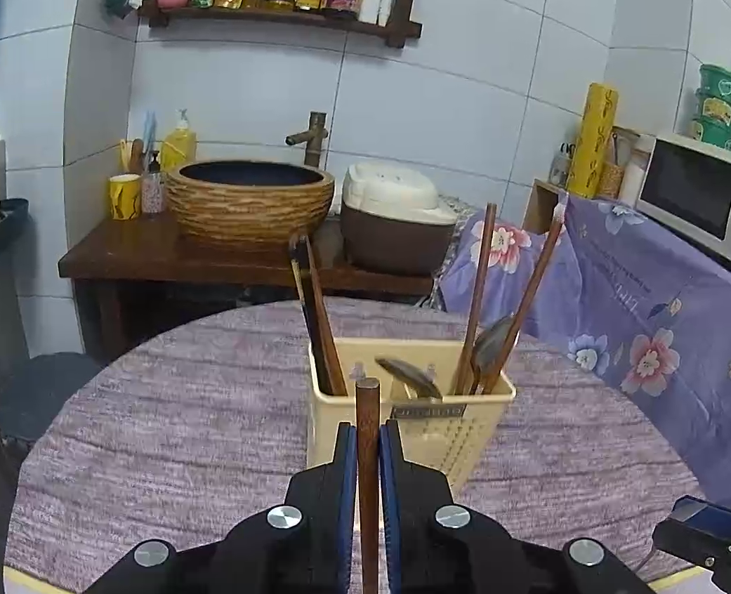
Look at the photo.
Query: Compute the depth of the spot at (540, 380) in camera coordinates. Use mm. Use a full sentence.
Result: Looking through the camera, the spot at (540, 380) is about 574 millimeters away.
Query: What depth does the camera see the spot at (387, 269) at (mm)? Use a full sentence.
Result: The depth of the spot at (387, 269) is 857 millimeters.
Query: Who's farther from the camera here, the spot at (406, 500) or the spot at (74, 43)? Use a full sentence.
Result: Given the spot at (406, 500) and the spot at (74, 43), the farther one from the lens is the spot at (74, 43).
Query: Using depth, how far is the spot at (540, 380) from the spot at (688, 62) (mm)? Use a full sentence.
Result: The segment joining the spot at (540, 380) and the spot at (688, 62) has a length of 1071 millimeters.
Query: Which one is closer up, the spot at (509, 187) or the spot at (688, 62)? Use a full sentence.
Result: Between the spot at (509, 187) and the spot at (688, 62), the one that comes first in depth is the spot at (688, 62).
Query: Estimate the real-world distance between the spot at (406, 500) and the spot at (509, 187). Use mm. Use a full sentence.
Result: From the spot at (406, 500) to the spot at (509, 187) it is 1385 millimeters.
Query: please estimate depth for the spot at (323, 209)
Use mm. Use a full sentence.
Result: The spot at (323, 209) sits 905 millimeters from the camera.
